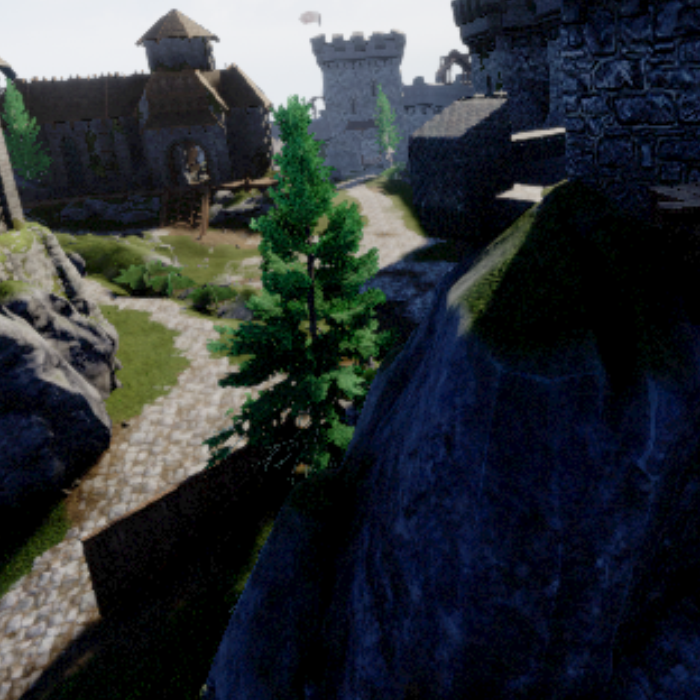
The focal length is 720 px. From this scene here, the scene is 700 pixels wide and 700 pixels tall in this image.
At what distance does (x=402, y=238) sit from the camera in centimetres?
5234

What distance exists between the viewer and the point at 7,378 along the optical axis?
66.4 ft

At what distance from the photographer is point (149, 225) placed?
56.2 m

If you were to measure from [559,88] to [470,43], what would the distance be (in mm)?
20060

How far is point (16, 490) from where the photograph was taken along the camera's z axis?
2113 centimetres

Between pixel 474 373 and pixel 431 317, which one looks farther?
pixel 431 317

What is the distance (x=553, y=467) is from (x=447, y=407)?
5.17 ft

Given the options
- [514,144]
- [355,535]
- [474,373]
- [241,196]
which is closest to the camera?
[474,373]

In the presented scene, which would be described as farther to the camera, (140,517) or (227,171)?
(227,171)

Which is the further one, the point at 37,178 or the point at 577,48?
the point at 37,178

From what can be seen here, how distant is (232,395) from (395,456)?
51.7 ft

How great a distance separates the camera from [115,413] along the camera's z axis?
24.7 metres

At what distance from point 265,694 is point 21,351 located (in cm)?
1212

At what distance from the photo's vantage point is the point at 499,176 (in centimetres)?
1168

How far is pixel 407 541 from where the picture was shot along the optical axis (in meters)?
9.07

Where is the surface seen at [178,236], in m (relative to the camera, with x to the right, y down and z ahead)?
(-11.85, -8.40, 53.96)

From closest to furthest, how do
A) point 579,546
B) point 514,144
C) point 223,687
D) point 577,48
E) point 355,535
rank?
point 579,546 < point 577,48 < point 355,535 < point 223,687 < point 514,144

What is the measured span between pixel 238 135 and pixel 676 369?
59656 millimetres

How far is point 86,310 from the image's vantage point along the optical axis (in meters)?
29.9

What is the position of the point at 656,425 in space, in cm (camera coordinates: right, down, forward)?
(309, 76, 693)

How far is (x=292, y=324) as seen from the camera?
1874cm

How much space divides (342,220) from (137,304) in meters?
19.7

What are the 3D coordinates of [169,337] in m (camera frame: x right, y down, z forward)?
(-7.00, -0.68, 30.98)
